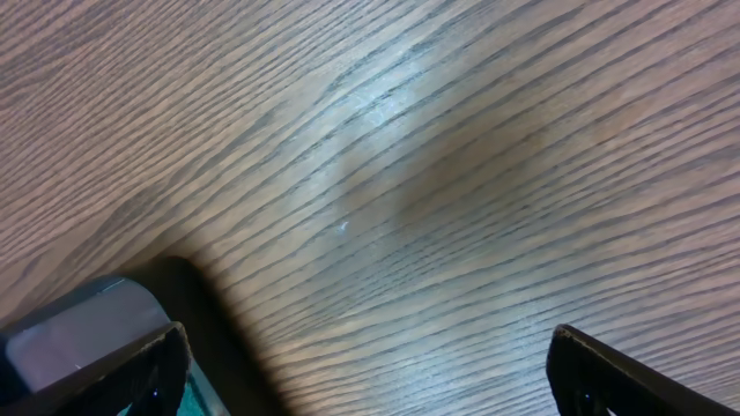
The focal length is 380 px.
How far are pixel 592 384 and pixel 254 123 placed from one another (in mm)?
177

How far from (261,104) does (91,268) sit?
0.157 m

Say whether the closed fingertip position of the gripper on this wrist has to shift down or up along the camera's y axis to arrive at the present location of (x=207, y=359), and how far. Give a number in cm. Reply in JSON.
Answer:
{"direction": "down", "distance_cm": 4.8}

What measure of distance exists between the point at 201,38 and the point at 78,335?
211 millimetres

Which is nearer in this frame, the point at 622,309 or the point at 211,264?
the point at 622,309

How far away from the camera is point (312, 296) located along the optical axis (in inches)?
8.52

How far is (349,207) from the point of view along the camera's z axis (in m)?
0.199

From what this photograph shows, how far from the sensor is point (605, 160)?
0.175m

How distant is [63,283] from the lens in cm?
24.2

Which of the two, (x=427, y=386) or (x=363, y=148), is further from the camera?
(x=427, y=386)

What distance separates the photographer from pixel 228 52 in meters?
0.188

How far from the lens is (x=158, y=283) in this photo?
192 millimetres

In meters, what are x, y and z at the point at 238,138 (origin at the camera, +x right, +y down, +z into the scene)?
(-0.068, -0.036, 0.198)

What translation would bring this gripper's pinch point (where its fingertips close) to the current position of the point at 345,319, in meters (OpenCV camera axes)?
(-0.012, 0.031, 0.123)

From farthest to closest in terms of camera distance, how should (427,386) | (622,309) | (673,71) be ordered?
(427,386) > (622,309) > (673,71)

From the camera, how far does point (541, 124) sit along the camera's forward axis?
17.5 centimetres

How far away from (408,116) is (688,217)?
141mm

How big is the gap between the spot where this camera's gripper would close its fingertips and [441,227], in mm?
110

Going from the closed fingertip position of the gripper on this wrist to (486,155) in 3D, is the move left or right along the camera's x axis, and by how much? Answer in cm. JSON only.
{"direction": "right", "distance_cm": 5.8}

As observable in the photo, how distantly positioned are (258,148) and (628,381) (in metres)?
0.179

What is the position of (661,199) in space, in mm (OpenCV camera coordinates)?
(140, -3, 176)

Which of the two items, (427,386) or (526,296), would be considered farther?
(427,386)

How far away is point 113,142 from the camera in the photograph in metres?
0.210

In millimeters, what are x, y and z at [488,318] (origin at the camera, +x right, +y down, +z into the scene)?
(66, 61, 204)

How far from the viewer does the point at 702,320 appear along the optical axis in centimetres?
18.7

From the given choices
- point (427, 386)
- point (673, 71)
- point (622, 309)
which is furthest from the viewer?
point (427, 386)

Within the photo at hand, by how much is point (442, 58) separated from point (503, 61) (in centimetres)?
2.8
